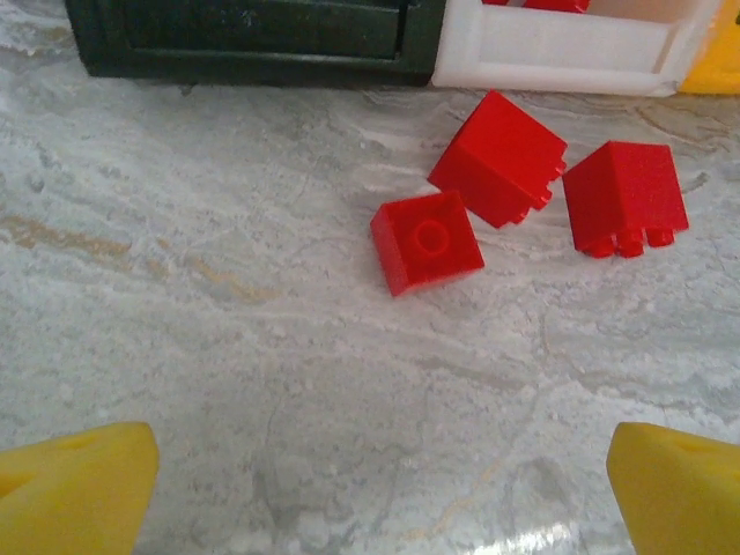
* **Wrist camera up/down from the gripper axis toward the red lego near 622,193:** up
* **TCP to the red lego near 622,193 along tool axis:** 11 cm
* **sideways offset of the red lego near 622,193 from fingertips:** 10 cm right
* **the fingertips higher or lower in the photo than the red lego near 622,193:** lower
